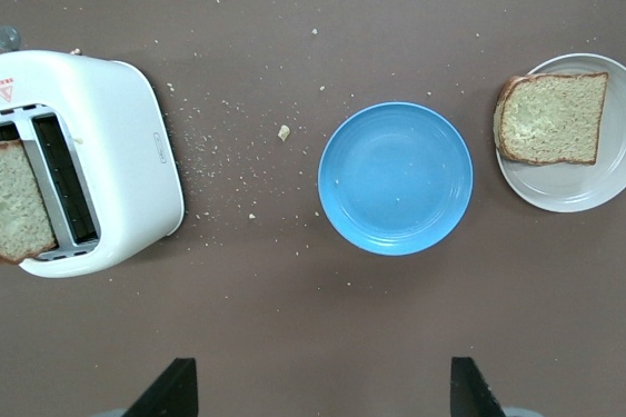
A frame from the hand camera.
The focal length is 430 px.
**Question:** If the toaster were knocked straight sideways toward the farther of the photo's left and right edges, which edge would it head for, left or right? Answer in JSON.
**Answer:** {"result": "right"}

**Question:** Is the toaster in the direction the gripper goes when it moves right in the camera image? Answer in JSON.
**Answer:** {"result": "no"}

